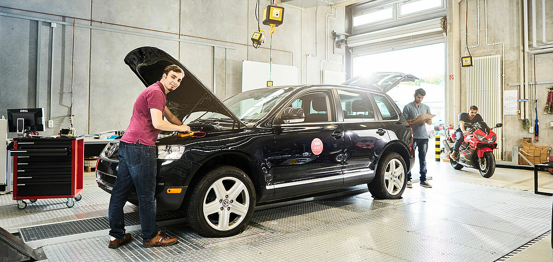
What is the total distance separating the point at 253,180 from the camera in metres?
3.42

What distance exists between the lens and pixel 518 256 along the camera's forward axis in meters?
2.82

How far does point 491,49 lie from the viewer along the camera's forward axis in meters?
9.00

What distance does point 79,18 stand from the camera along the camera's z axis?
7305 millimetres

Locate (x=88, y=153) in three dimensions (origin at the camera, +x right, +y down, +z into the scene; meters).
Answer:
(-3.87, 0.46, 7.47)

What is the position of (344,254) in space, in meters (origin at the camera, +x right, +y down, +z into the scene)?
(0.53, 0.97, 2.83)

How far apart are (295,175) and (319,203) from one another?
1172 mm

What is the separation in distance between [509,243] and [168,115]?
3.18 metres

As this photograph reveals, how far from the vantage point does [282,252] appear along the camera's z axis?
9.36 feet

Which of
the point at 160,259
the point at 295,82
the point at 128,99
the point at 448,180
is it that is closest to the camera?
the point at 160,259

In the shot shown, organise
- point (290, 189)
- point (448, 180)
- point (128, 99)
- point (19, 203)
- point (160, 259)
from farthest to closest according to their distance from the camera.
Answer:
point (128, 99) → point (448, 180) → point (19, 203) → point (290, 189) → point (160, 259)

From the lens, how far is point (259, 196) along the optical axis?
343 cm

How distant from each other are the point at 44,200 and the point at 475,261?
5.08 m

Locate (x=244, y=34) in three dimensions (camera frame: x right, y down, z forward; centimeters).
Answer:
(-84, -258, 965)

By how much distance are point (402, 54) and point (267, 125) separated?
30.6 ft

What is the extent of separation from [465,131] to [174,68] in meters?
6.66

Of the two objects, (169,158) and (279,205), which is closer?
(169,158)

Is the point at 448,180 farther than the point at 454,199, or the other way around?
the point at 448,180

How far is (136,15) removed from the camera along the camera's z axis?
799cm

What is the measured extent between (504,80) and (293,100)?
7.44 m

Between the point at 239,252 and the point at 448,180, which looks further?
the point at 448,180

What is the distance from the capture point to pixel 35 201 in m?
4.57

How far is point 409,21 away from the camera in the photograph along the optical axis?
35.8ft
